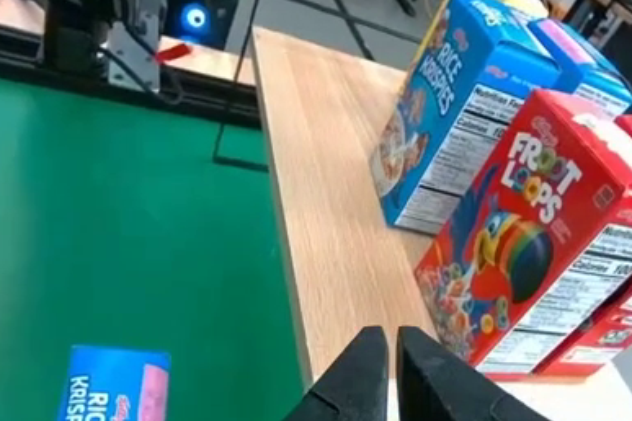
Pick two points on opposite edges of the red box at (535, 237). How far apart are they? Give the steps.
True size ≈ 8.0 cm
Edges: (476, 178), (600, 303)
Apparent size = √((600 - 476)² + (303 - 178)²) = 176 px
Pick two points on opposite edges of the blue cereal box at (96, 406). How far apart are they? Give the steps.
True size ≈ 3.9 cm
Edges: (60, 403), (164, 413)
Apparent size = √((164 - 60)² + (413 - 403)²) = 104 px
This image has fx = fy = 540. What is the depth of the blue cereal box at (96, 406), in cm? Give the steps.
Distance = focal length · true size / apparent size = 540 · 3.9 / 104 = 20.2 cm
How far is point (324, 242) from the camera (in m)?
0.293
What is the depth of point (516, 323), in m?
0.228
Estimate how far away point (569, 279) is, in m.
0.212
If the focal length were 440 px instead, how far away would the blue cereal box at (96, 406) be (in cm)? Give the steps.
Distance = focal length · true size / apparent size = 440 · 3.9 / 104 = 16.5 cm
